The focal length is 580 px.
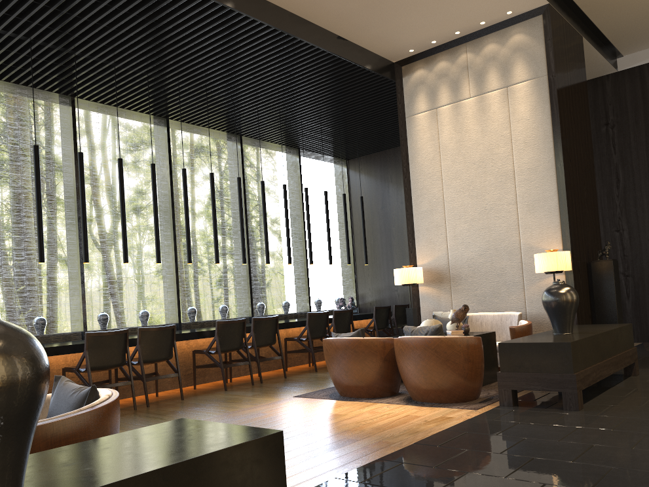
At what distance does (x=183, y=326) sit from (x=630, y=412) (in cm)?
645

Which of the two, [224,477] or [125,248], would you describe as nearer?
[224,477]

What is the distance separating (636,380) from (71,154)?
7221 millimetres

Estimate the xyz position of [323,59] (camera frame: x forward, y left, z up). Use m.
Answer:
(7.27, 0.02, 2.26)

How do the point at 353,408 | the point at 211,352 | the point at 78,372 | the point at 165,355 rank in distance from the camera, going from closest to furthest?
the point at 353,408
the point at 78,372
the point at 165,355
the point at 211,352

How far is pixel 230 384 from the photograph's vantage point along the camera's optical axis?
721cm

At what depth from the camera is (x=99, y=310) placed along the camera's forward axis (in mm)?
7840

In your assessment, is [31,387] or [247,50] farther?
[247,50]

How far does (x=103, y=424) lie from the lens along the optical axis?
244cm

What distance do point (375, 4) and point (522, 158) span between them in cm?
245

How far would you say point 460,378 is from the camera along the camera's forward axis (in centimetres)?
486

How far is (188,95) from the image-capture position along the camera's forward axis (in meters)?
8.15

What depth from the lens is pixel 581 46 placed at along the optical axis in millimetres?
7704

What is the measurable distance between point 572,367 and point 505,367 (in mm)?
523

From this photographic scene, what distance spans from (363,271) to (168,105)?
17.8ft

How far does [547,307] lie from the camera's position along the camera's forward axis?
514 cm

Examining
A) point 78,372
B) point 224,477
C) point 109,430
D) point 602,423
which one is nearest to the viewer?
point 224,477

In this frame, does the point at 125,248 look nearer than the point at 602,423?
No

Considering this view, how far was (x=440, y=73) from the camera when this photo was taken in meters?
7.72

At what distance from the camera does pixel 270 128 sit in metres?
9.89

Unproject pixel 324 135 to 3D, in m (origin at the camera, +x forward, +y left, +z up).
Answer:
(10.61, 0.00, 1.94)

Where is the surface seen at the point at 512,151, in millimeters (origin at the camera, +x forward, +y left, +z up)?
(7055, -2257, 1100)

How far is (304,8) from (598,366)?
4722 mm
